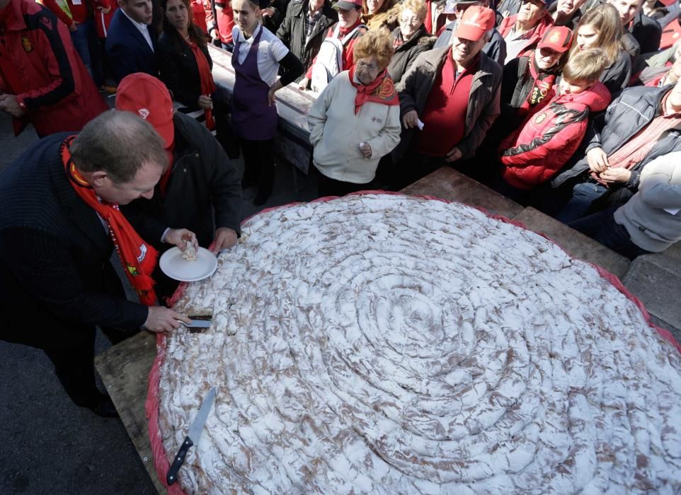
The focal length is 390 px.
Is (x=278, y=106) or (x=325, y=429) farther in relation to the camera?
(x=278, y=106)

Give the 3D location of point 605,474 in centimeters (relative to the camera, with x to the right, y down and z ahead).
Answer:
(81, 69, 119)

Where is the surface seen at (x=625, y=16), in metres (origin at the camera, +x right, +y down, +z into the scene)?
(2.26, -1.83, 3.08)

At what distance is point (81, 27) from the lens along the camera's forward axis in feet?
13.9

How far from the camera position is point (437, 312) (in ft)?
5.09

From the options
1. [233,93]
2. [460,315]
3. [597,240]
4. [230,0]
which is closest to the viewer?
[460,315]

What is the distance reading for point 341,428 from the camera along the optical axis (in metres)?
1.22

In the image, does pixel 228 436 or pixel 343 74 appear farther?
pixel 343 74

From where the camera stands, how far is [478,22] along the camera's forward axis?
227 cm

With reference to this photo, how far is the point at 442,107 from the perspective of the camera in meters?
2.64

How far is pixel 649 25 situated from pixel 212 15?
4922 millimetres

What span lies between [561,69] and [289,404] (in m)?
2.81

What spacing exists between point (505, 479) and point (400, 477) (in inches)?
12.3

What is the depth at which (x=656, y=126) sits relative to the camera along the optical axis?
7.30ft

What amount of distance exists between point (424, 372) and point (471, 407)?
7.3 inches

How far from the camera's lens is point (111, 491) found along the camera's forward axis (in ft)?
6.15

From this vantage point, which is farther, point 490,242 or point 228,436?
point 490,242

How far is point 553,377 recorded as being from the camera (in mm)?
1391

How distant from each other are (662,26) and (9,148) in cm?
670

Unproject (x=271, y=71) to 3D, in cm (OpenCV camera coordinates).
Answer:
(-50, -128, 283)

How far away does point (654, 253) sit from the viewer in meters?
2.11

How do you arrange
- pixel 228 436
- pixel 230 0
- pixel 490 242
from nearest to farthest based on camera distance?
1. pixel 228 436
2. pixel 490 242
3. pixel 230 0

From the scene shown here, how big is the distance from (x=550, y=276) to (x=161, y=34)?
9.39 ft
